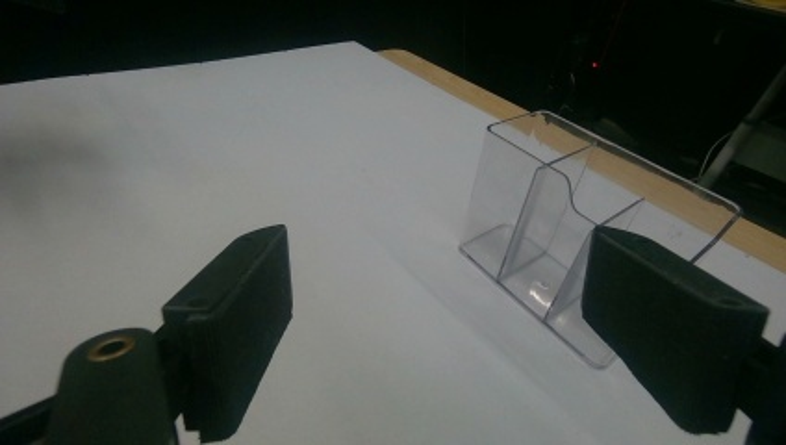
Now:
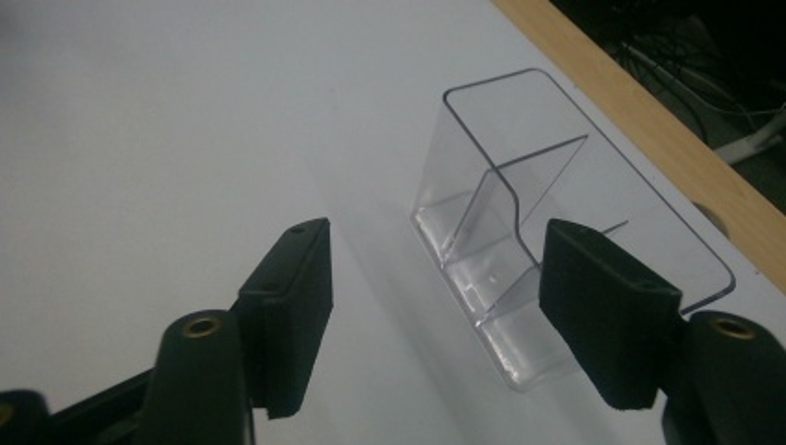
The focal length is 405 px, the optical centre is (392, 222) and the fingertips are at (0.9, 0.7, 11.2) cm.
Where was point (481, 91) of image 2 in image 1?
[511, 125]
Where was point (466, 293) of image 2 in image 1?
[524, 298]
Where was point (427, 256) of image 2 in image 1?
[482, 276]
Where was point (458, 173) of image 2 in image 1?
[499, 200]
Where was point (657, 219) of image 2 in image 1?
[667, 190]
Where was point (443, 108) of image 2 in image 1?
[489, 136]
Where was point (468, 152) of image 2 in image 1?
[516, 164]
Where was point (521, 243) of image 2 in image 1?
[578, 214]
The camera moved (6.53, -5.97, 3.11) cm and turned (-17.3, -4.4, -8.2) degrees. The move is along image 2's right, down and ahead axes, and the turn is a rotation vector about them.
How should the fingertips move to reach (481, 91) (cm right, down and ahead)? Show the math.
Same point in image 1: (511, 125)
Lens distortion: small
Corrected for the turn = (511, 125) rotated by (17.3, 4.4, 8.2) degrees = (588, 1)
Shift in x = 588 − 481 = 107 px
Pixels from centre = 588 − 392 = 196 px
Depth = (focal length × move right − pixels from centre × move ahead) / shift = (405 × 6.53 − 196 × 3.11) / 107 = (2644.65 − 609.56) / 107 = 2035.09 / 107 = 19.0 cm
Right of the camera = (x − centre x) × depth / focal length = (481 − 392) × 19.0 / 405 = 4.2 cm
Down from the camera = (y − centre y) × depth / focal length = (91 − 222) × 19.0 / 405 = -6.1 cm
From the fingertips = (right, down, depth) − fingertips = (4.2, -6.1, 19.0) − (0.9, 0.7, 11.2) = (3.3, -6.8, 7.8) cm
Is that point where the fingertips would close? no
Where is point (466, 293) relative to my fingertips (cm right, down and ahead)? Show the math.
Same point in image 1: (524, 298)
Lens distortion: small
Corrected for the turn = (524, 298) rotated by (17.3, 4.4, 8.2) degrees = (553, 196)
Shift in y = 196 − 293 = -97 px
Pixels from centre = 196 − 222 = -26 px
Depth = (focal length × move down − pixels from centre × move ahead) / shift = (405 × (-5.97) − (-26) × 3.11) / (-97) = (-2417.85 − (-80.86)) / (-97) = -2336.99 / (-97) = 24.1 cm
Right of the camera = (x − centre x) × depth / focal length = (466 − 392) × 24.1 / 405 = 4.4 cm
Down from the camera = (y − centre y) × depth / focal length = (293 − 222) × 24.1 / 405 = 4.2 cm
From the fingertips = (right, down, depth) − fingertips = (4.4, 4.2, 24.1) − (0.9, 0.7, 11.2) = (3.5, 3.5, 12.9) cm
Is that point where the fingertips would close? no
